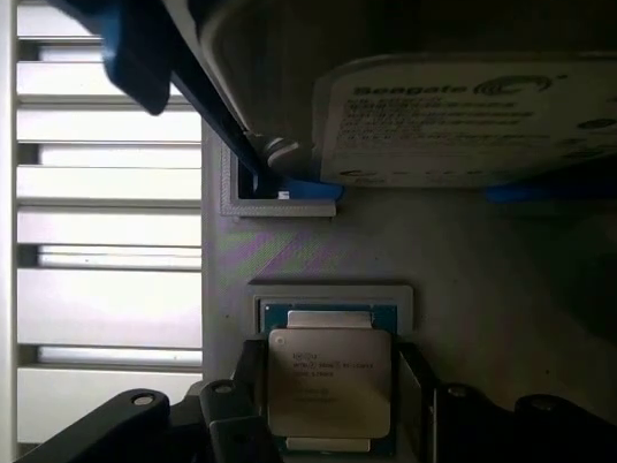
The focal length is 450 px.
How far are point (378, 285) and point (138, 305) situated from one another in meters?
0.092

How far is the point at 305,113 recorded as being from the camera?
0.210 feet

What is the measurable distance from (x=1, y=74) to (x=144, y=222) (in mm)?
82

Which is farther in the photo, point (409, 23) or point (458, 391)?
point (458, 391)

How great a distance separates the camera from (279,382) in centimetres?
15.2

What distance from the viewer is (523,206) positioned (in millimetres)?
160

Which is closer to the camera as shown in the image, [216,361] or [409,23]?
[409,23]

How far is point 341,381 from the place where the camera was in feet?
0.497

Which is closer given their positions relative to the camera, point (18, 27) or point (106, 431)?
point (106, 431)

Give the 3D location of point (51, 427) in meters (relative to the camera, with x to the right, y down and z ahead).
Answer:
(-0.102, 0.078, 0.175)

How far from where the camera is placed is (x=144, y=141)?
17.2 centimetres

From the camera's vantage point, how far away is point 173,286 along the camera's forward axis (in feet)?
0.568

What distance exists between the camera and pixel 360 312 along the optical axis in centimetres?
15.8

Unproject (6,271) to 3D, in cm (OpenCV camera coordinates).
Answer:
(-12.0, 1.6, 17.4)

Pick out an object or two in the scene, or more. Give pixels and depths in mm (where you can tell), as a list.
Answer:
- slatted table [109, 304]: 174 mm
- grey holder [304, 248]: 166 mm
- cpu [329, 376]: 152 mm
- blue-trimmed bracket [144, 55]: 41 mm
- Seagate hard drive [477, 119]

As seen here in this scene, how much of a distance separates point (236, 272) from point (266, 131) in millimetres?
99

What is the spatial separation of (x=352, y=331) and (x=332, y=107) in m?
0.105

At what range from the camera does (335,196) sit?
0.157 meters
